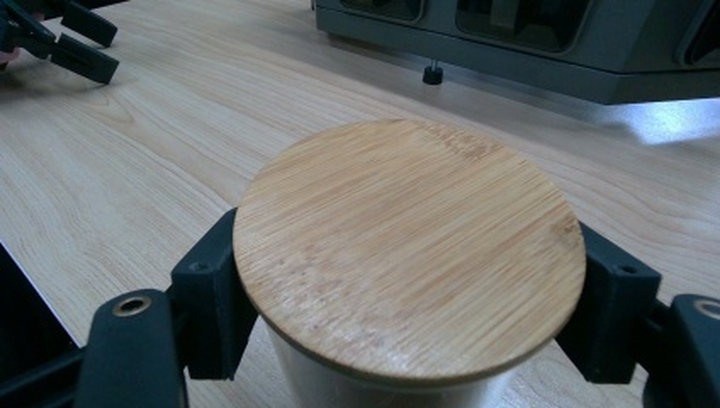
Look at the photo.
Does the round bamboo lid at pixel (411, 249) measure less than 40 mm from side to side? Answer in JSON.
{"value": false}
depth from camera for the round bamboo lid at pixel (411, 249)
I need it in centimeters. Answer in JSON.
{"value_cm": 7.0}
